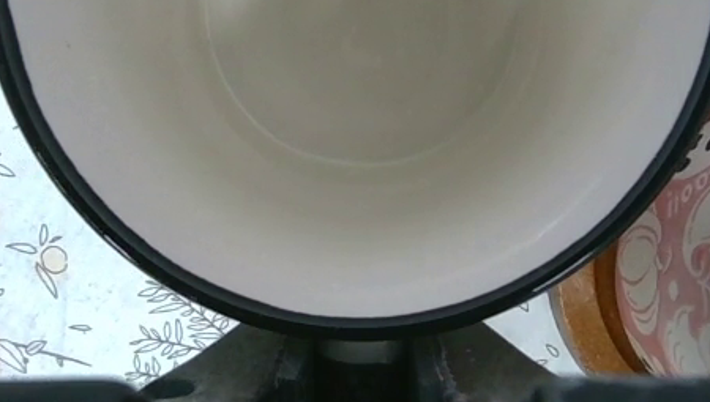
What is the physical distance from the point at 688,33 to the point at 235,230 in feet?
0.210

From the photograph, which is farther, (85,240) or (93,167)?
(85,240)

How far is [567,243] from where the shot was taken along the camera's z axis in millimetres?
85

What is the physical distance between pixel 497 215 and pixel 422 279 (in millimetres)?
15

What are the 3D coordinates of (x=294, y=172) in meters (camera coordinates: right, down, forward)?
(-0.011, -0.005, 0.120)

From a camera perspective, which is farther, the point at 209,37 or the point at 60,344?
the point at 60,344

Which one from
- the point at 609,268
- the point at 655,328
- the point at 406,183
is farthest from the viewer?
the point at 609,268

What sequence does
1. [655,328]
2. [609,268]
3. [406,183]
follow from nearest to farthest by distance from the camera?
1. [406,183]
2. [655,328]
3. [609,268]

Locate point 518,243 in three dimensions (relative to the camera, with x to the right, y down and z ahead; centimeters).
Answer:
(2.1, 0.5, 8.9)

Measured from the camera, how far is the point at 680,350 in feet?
0.463

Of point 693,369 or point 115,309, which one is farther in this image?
point 115,309

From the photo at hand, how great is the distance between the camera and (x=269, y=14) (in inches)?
5.04

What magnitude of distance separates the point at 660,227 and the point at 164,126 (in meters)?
0.112

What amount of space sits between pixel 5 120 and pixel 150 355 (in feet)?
0.250

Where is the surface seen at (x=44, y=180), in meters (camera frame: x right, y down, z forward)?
(-0.085, -0.006, 0.189)

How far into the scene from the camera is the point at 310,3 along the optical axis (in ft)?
0.423

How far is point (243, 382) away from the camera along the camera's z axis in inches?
3.02

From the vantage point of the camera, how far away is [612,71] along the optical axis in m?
0.092

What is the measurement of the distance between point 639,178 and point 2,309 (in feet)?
0.580

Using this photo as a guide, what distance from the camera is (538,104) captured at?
0.107 meters

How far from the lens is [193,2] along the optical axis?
121mm

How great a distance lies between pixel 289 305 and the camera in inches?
3.47

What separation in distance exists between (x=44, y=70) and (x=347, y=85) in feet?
0.201
